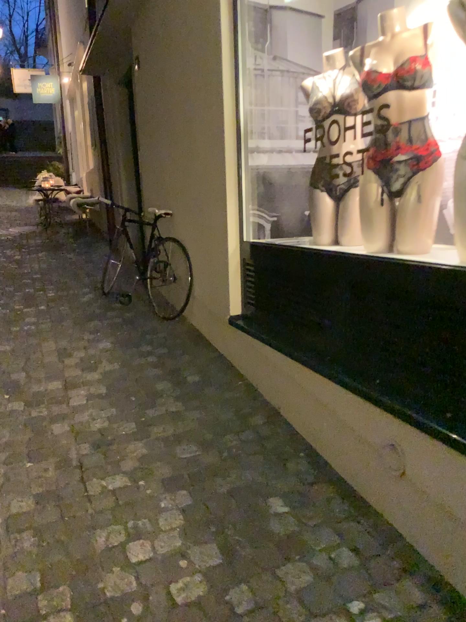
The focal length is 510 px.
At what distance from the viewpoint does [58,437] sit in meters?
2.45

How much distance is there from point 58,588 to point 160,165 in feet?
11.6

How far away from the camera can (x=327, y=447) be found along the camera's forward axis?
218 cm

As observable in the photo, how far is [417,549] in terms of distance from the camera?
66.7 inches

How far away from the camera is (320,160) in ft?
8.54

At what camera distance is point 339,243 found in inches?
105

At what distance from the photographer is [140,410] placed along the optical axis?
8.85 feet

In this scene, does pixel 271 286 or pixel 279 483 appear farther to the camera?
pixel 271 286

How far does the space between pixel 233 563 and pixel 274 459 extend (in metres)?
0.61

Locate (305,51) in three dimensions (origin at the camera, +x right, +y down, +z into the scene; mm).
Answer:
(437, -1497, 3041)

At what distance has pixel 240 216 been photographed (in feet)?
9.97

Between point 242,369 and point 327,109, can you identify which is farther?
point 242,369

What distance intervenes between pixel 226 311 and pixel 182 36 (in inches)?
77.7

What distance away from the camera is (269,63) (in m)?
3.04

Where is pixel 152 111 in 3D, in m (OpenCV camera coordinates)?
(-0.70, -1.71, 4.57)

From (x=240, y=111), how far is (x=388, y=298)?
163 centimetres

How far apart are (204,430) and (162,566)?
2.79 feet

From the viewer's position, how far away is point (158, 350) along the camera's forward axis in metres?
3.54

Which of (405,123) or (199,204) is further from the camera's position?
(199,204)

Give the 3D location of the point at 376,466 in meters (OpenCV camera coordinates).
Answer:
(0.52, 0.59, 1.86)

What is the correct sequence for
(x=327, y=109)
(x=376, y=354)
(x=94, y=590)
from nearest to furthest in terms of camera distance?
(x=94, y=590) → (x=376, y=354) → (x=327, y=109)

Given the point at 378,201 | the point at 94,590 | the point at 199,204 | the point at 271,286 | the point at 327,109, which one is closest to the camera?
the point at 94,590

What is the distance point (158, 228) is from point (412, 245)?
2.84 metres
